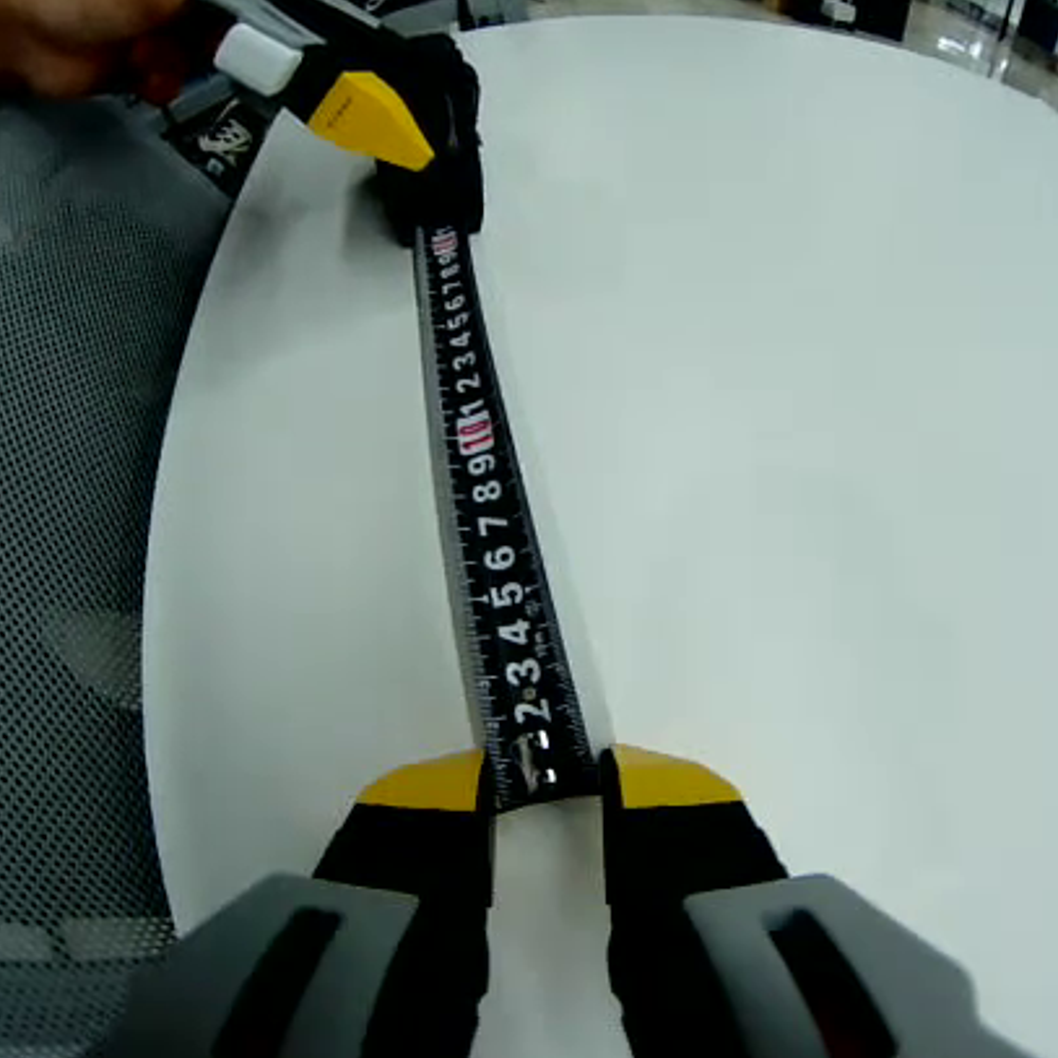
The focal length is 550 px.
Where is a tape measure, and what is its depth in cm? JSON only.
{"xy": [518, 666], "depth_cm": 12.8}
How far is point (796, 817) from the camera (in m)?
0.114
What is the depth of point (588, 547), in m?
0.153
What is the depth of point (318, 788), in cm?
12.4
